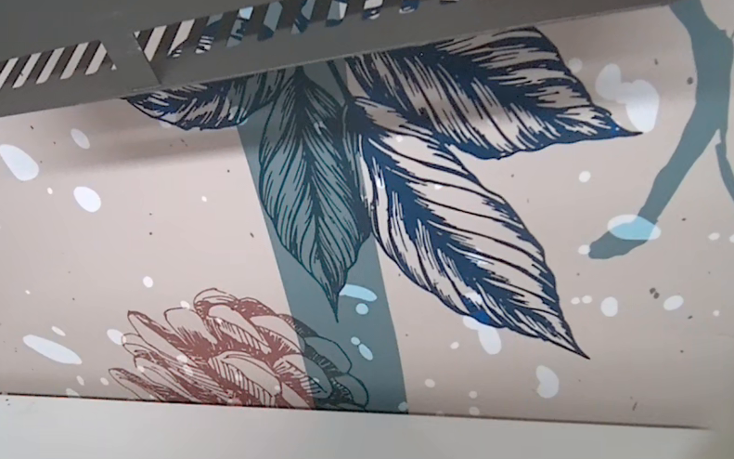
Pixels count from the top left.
- Range to the spot at 70,216?
A) 515 millimeters
B) 1103 millimeters
- A
- Need depth of the spot at 76,292 from the camera.
A) 1170 millimeters
B) 2444 millimeters
C) 560 millimeters
- C
- The spot at 678,347 or the spot at 49,440: which one is farther away from the camera?
A) the spot at 678,347
B) the spot at 49,440
- B
- Depth check: which is nearer the camera, the spot at 41,402 or the spot at 521,217?
A) the spot at 41,402
B) the spot at 521,217
- B
- Could you estimate how far the spot at 676,437 is from the camera?
A) 967 millimeters
B) 460 millimeters
- B
